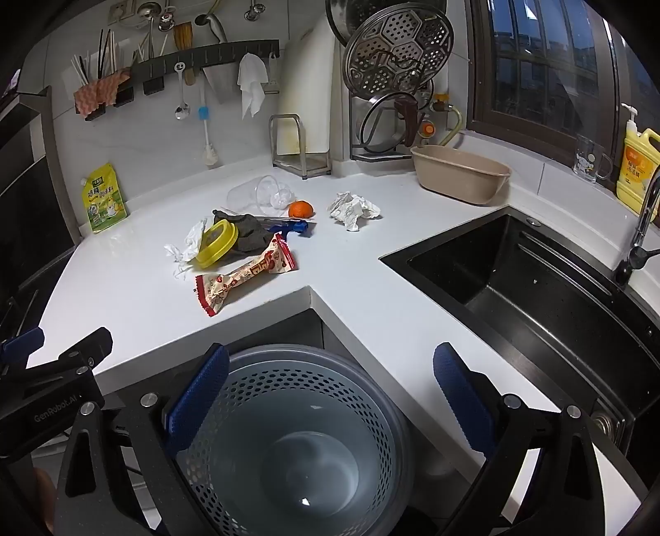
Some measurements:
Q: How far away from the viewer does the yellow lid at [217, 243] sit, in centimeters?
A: 29.6 centimeters
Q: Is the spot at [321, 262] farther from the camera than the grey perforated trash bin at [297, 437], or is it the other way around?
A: The grey perforated trash bin at [297, 437]
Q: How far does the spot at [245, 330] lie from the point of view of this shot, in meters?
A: 0.267 meters
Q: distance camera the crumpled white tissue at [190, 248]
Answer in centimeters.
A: 28.2 centimeters
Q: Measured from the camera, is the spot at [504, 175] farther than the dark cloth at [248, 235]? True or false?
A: True
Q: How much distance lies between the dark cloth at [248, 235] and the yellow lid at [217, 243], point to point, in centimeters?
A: 5.3 centimeters
